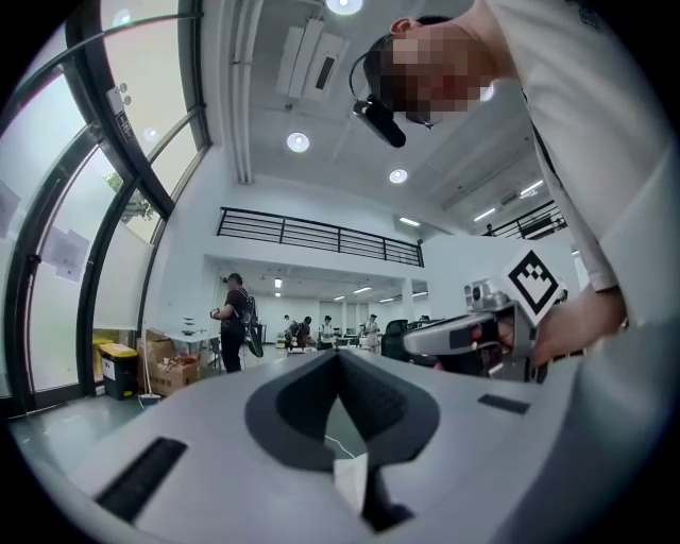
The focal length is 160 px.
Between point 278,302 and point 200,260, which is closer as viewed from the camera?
point 200,260

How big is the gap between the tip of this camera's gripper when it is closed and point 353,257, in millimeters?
4184

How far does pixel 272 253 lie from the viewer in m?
3.500

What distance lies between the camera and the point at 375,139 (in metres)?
3.946

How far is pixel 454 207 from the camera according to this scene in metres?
6.512

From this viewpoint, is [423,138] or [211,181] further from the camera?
[423,138]

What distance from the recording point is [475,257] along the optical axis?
134.17 inches

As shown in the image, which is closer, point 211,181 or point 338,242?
point 211,181

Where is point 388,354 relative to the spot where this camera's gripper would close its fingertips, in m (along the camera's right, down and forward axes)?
(0.516, 0.830, 1.451)

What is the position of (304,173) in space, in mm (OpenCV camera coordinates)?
(-1068, -3018, 4423)

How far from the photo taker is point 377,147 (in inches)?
164.69

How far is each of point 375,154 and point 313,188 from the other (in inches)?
91.22

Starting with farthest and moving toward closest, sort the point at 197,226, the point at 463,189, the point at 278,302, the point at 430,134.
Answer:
the point at 278,302 → the point at 463,189 → the point at 430,134 → the point at 197,226

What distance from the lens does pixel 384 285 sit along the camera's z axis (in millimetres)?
5536

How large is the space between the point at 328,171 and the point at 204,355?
237.45 inches

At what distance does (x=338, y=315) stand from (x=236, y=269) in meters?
5.064

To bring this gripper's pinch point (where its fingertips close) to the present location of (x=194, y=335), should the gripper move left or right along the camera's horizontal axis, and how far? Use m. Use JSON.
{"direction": "left", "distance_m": 2.363}

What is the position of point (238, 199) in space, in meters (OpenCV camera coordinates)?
(-2.706, -1.956, 3.688)

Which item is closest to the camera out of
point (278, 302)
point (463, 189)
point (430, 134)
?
point (430, 134)

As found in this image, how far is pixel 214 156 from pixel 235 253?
215.4cm

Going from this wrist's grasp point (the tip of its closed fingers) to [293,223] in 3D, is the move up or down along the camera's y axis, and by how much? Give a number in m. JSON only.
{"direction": "up", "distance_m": 1.330}

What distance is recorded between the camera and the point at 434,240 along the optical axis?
487.8cm

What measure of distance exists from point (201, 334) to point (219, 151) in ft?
12.242

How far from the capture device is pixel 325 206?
4.632m

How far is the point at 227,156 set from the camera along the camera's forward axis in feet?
9.585

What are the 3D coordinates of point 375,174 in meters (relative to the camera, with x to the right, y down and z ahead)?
(1.322, -3.533, 5.239)

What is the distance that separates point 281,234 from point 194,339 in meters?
2.901
